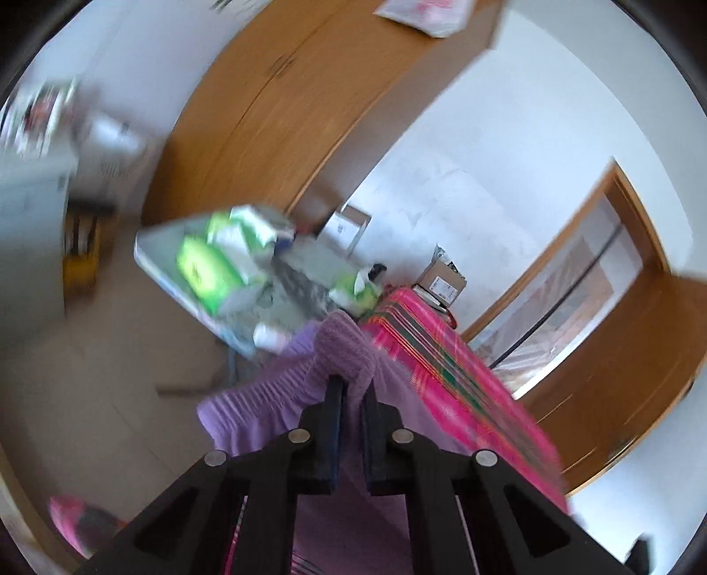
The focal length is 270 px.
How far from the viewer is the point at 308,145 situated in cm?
77.4

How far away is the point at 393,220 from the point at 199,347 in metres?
1.090

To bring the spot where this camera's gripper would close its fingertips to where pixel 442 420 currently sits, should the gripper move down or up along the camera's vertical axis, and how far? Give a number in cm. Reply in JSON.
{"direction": "down", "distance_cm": 11.0}

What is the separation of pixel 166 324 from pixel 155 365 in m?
0.191

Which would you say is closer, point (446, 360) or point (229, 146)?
point (446, 360)

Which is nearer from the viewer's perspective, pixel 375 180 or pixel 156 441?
pixel 156 441

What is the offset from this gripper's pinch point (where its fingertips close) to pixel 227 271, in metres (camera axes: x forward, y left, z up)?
(0.230, 0.178, 0.090)

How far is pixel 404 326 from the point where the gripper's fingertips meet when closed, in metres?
0.334

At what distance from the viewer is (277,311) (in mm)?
468

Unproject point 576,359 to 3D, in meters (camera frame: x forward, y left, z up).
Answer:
(1.367, -1.572, -0.341)

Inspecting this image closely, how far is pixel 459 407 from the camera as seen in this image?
0.385 metres

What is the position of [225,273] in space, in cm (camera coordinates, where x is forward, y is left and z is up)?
(35.7, 18.0, 5.3)

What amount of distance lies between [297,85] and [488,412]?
3.642 feet

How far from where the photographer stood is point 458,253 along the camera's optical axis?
129.2 centimetres

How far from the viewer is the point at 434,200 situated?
48.92 inches

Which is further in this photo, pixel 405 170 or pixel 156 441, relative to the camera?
pixel 405 170

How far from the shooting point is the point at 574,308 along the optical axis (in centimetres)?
140.0

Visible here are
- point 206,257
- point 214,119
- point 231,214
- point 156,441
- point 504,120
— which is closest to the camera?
point 206,257

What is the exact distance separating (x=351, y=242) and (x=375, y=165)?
44.2 centimetres

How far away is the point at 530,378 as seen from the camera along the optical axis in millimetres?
1657

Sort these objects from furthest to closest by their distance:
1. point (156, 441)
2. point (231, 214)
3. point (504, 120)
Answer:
point (504, 120) > point (156, 441) > point (231, 214)

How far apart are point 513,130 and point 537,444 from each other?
1.401 m

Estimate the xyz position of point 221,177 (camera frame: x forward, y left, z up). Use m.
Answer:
(0.882, 0.505, 0.519)

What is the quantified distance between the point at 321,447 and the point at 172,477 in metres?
0.805

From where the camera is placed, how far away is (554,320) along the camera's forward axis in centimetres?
147.6

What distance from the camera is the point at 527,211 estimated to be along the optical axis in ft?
3.623

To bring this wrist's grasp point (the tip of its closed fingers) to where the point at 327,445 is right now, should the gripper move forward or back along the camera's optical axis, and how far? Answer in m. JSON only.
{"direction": "back", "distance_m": 0.051}
